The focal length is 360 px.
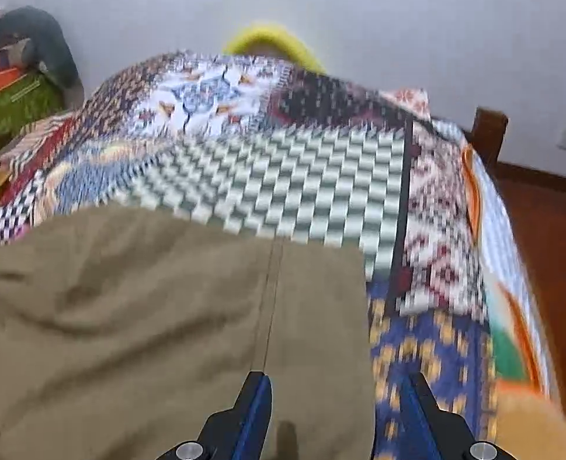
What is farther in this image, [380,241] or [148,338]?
[380,241]

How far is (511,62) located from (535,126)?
0.306 meters

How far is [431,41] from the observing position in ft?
3.622

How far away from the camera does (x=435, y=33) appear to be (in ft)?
3.539

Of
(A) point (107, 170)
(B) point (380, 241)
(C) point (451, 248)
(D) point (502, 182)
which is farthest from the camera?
(D) point (502, 182)

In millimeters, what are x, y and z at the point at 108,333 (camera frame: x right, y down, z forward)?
(-99, 52, 178)

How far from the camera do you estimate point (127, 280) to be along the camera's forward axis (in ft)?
0.696

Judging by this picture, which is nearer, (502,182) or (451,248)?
(451,248)

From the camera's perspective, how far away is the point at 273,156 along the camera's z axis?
15.07 inches

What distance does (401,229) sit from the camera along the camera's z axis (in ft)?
0.900

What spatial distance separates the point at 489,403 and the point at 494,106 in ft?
4.575

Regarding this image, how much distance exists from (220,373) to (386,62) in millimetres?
1309

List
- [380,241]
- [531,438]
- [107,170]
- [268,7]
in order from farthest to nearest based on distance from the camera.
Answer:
1. [268,7]
2. [107,170]
3. [380,241]
4. [531,438]

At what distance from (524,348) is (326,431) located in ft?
0.612

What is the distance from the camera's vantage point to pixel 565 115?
1.106 metres

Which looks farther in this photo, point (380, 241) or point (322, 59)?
point (322, 59)

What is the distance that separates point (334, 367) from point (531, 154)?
1.564 meters

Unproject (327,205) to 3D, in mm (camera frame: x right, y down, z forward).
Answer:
(38, -22, 316)

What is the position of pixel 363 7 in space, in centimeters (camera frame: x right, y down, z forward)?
(24.5, -80.1, 108.1)

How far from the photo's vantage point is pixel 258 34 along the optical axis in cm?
119.4

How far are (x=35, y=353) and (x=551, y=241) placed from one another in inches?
57.30

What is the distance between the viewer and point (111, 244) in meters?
0.235

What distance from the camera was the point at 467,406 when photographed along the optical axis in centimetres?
15.1
